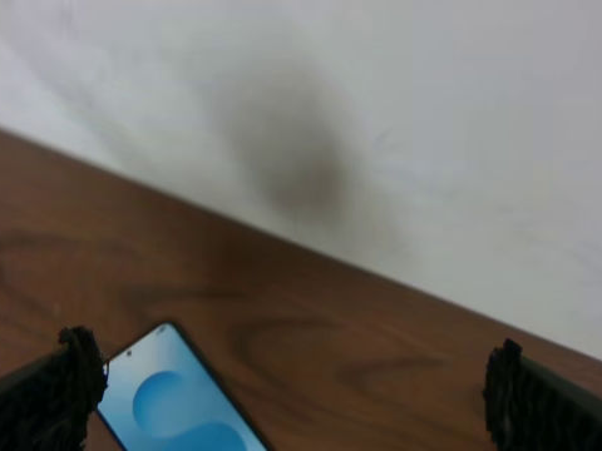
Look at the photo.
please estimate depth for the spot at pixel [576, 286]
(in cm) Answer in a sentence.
The spot at pixel [576, 286] has a depth from the camera of 36.2 cm.

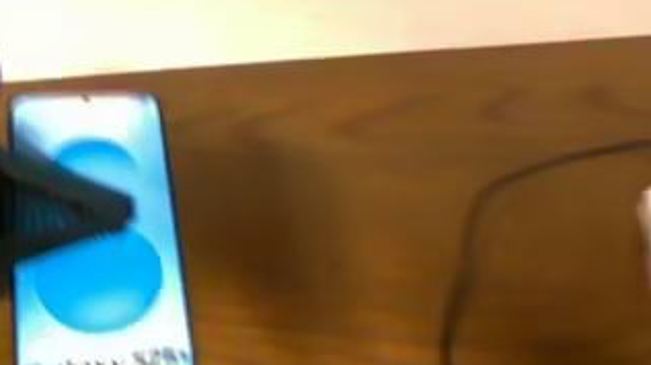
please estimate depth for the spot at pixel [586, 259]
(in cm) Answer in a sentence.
The spot at pixel [586, 259] has a depth from the camera of 51.3 cm.

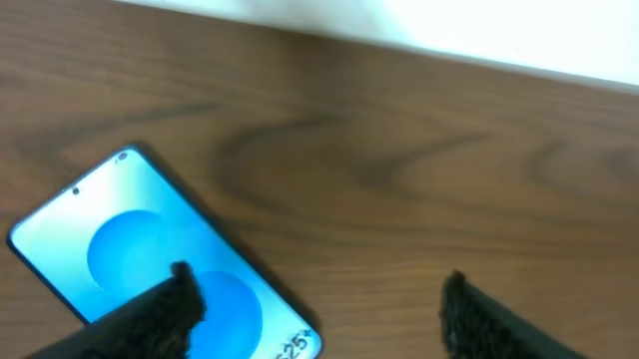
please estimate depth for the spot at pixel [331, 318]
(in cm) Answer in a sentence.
The spot at pixel [331, 318] has a depth from the camera of 19.6 cm.

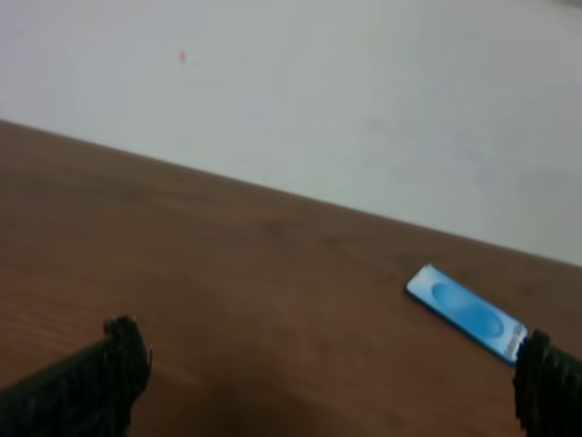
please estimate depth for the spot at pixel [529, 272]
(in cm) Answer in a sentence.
The spot at pixel [529, 272] has a depth from the camera of 60.5 cm.

